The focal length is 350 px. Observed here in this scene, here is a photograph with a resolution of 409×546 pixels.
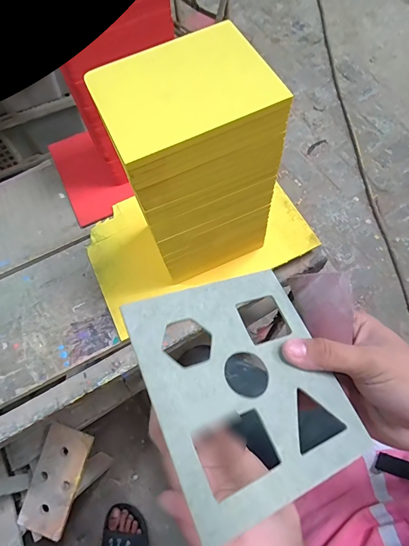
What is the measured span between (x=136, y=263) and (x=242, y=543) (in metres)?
0.37

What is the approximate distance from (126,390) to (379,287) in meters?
0.89

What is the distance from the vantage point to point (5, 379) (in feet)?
1.49

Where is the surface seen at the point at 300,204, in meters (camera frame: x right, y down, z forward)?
(0.368, -0.261, 1.329)

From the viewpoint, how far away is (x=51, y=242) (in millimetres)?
539

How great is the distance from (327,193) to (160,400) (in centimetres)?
128.8

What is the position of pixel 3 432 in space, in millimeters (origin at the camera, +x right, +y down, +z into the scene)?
(-258, 205, 444)

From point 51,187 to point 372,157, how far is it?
1.28 m

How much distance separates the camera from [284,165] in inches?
54.67

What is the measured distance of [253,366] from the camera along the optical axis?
22.0 centimetres

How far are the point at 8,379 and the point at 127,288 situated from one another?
19.3cm

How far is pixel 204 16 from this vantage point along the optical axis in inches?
62.08

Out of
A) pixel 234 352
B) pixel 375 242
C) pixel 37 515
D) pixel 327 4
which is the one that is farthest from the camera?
pixel 327 4

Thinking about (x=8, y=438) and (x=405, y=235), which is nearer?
(x=8, y=438)

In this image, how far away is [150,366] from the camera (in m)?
0.20

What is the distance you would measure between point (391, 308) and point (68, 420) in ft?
3.30

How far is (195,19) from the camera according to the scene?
167.5 centimetres

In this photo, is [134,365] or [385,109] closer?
[134,365]

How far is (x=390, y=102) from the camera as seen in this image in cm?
150.7

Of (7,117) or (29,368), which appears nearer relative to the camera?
(29,368)

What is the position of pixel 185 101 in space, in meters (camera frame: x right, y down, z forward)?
(-0.015, -0.135, 0.272)

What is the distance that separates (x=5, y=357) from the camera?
18.39 inches

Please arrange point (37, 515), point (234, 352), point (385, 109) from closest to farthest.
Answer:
1. point (234, 352)
2. point (37, 515)
3. point (385, 109)
